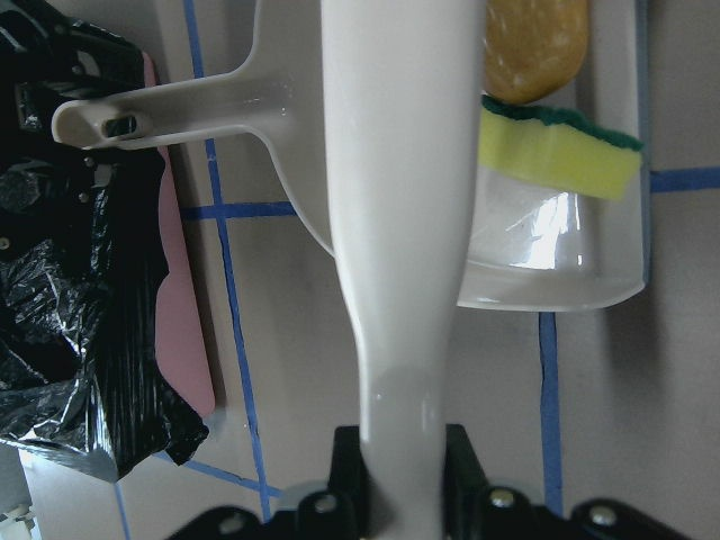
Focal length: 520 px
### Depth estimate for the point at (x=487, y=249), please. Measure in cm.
Approximately 28.0 centimetres.

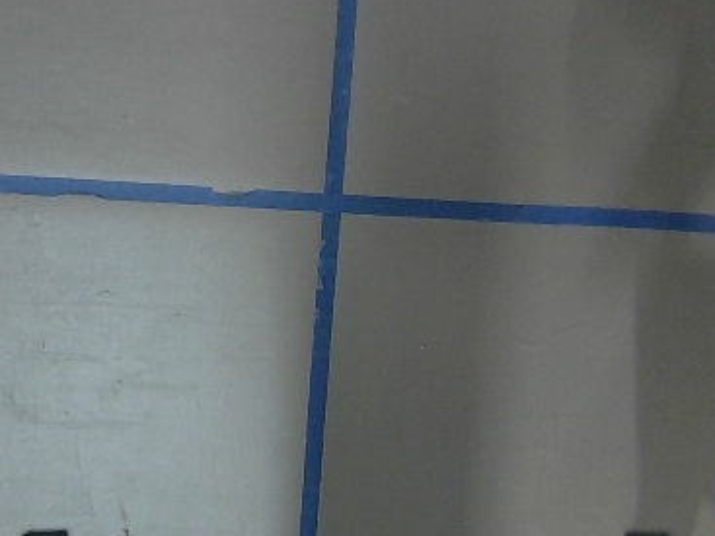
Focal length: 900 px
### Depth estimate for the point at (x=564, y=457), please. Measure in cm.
Approximately 50.4 centimetres.

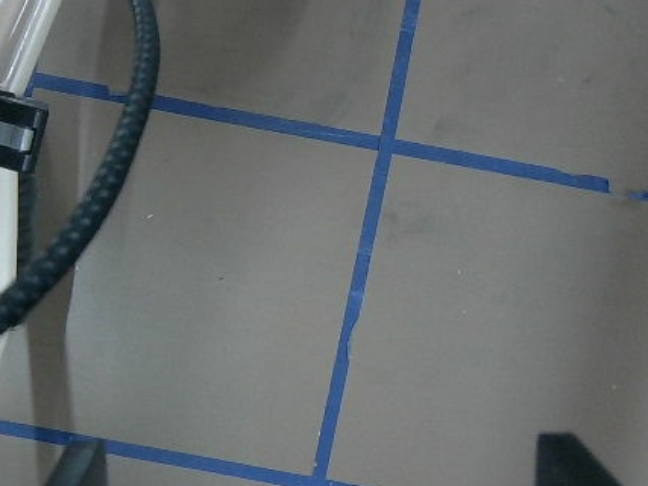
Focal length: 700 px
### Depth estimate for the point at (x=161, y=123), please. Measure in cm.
Approximately 45.8 centimetres.

